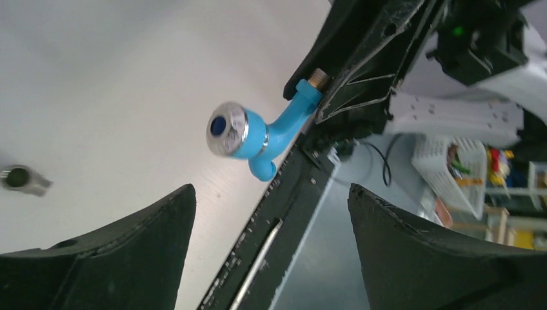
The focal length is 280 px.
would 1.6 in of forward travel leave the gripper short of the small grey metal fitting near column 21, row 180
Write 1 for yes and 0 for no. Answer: 1
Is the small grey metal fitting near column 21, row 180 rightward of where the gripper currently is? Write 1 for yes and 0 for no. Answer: 0
